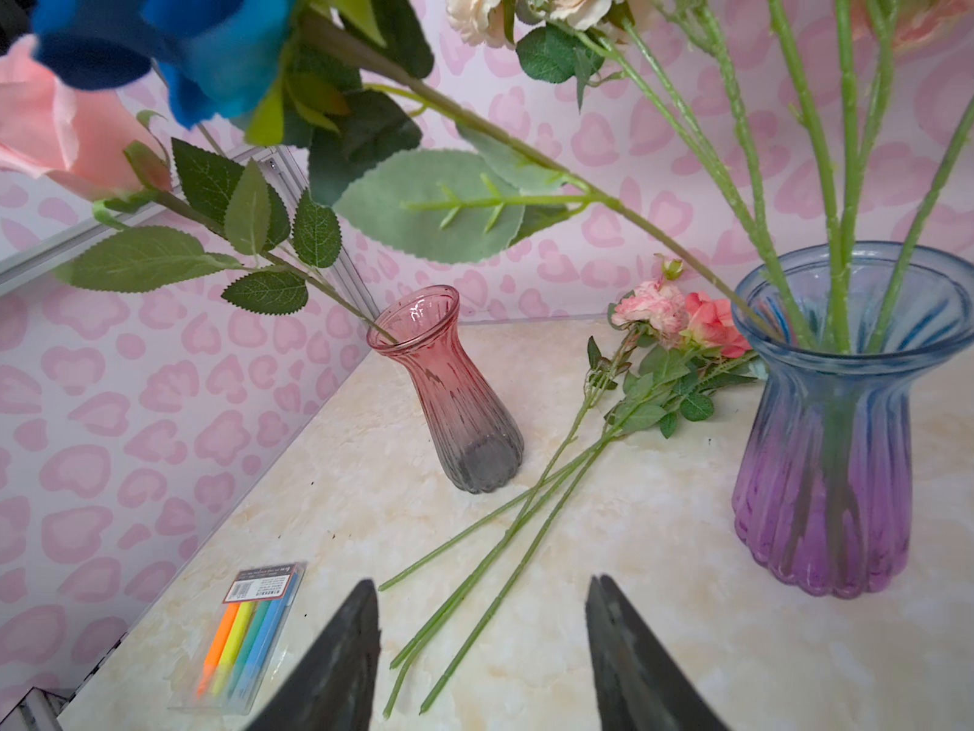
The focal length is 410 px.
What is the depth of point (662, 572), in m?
0.35
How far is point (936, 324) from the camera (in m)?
0.20
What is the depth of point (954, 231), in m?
0.43
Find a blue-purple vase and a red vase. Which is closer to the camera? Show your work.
Blue-purple vase: pixel (830, 443), depth ≈ 23.5 cm
Red vase: pixel (455, 406), depth ≈ 42.6 cm
Compare the depths: 23.5 < 42.6
Closer: blue-purple vase
